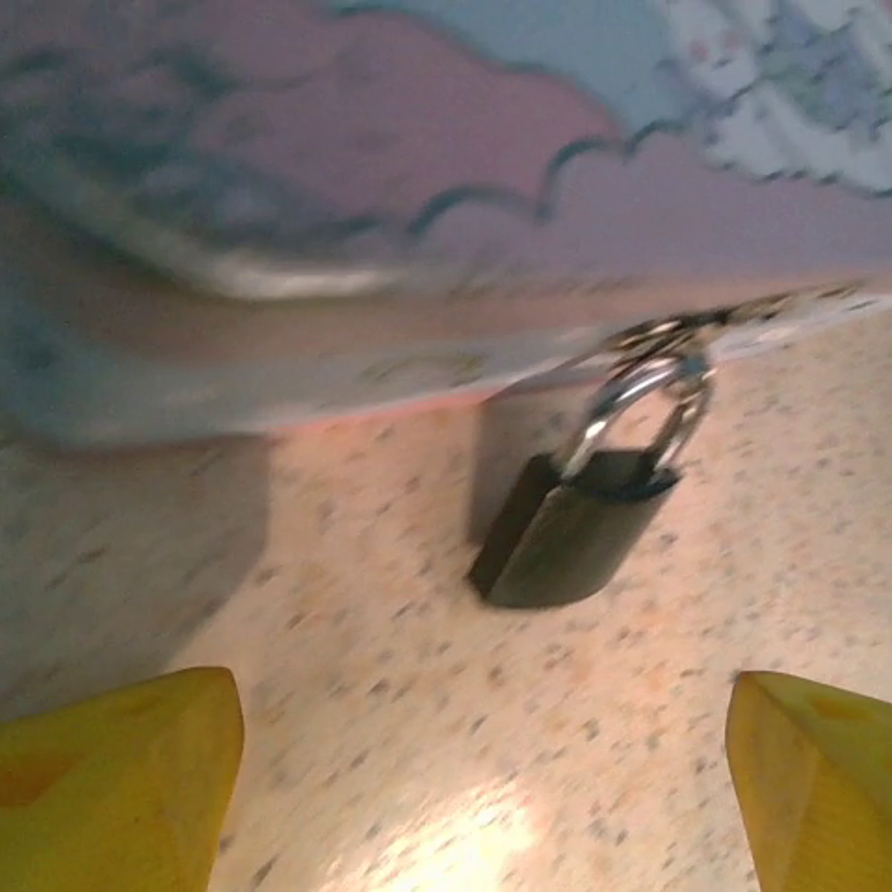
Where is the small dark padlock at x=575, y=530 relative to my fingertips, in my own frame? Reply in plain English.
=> 1.5 centimetres right, 0.8 centimetres up and 3.0 centimetres forward, relative to the hand.
